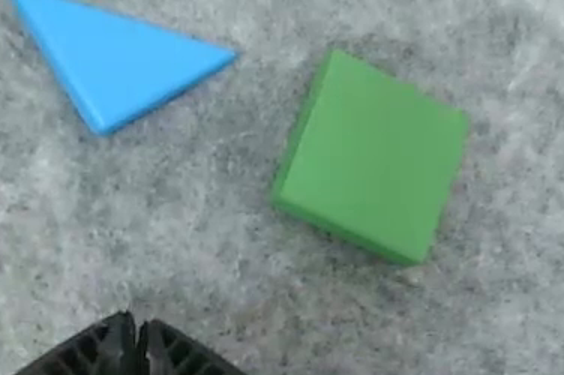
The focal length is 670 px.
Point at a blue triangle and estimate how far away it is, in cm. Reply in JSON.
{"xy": [116, 63], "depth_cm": 13.5}
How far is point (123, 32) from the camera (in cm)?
13.7
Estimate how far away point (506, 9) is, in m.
0.165
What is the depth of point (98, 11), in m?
0.136
